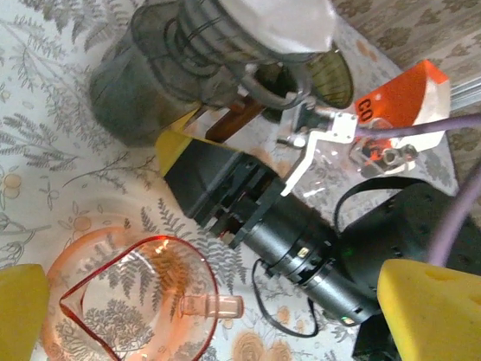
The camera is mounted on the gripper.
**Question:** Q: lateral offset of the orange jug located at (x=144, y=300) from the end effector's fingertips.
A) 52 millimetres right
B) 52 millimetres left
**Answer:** B

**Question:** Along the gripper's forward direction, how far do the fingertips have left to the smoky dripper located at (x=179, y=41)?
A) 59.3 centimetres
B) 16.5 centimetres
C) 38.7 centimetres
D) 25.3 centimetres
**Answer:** B

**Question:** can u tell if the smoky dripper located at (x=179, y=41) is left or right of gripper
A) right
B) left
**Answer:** B

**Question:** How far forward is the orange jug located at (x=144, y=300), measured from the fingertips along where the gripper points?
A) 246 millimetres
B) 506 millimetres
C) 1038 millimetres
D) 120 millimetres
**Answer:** D

